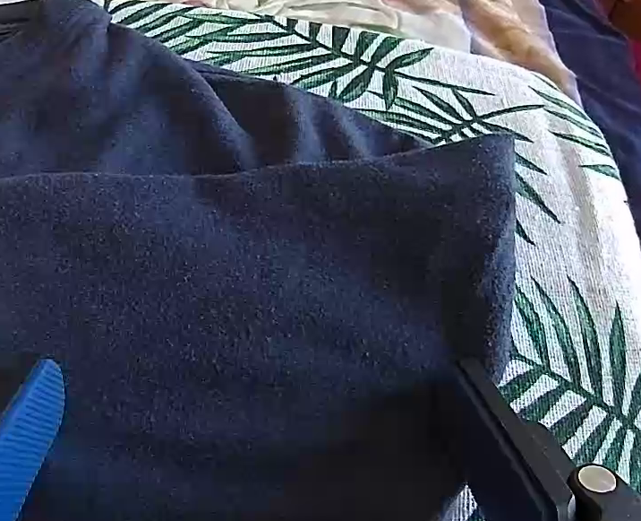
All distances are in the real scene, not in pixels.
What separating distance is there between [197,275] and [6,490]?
0.06 metres

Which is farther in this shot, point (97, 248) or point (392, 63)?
point (392, 63)

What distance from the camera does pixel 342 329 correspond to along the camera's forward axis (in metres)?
0.12

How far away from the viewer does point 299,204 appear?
14.0 cm

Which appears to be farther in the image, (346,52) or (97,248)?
(346,52)

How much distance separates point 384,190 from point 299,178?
0.02 meters

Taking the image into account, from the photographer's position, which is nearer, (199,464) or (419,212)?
(199,464)

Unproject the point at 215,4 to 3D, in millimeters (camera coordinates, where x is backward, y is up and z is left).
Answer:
(-694, 340, 135)

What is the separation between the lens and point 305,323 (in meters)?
0.12

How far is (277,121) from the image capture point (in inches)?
6.50

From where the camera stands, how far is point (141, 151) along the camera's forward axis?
15.4cm

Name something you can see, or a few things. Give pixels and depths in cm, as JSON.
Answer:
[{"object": "palm-leaf cover", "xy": [569, 325], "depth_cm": 14.8}]

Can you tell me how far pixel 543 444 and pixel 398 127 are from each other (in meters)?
0.13

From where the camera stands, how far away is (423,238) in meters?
0.14

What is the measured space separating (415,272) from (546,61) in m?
0.74

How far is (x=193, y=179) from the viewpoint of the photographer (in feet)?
0.47

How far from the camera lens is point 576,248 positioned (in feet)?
0.54

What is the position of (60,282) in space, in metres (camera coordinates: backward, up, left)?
(-0.123, -0.006, 0.060)
